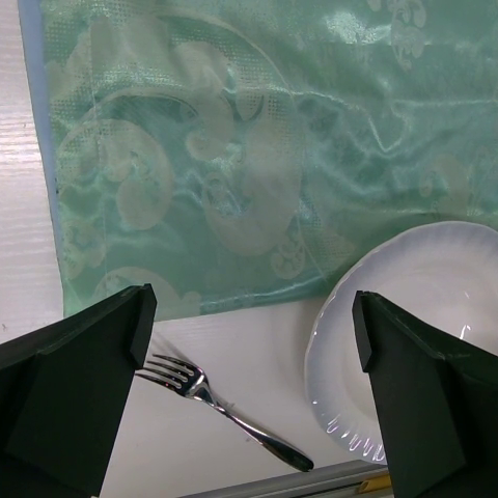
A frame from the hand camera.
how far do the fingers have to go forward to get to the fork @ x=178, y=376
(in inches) 1.7
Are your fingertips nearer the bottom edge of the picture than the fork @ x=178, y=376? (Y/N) N.
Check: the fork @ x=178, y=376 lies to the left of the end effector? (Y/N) Y.
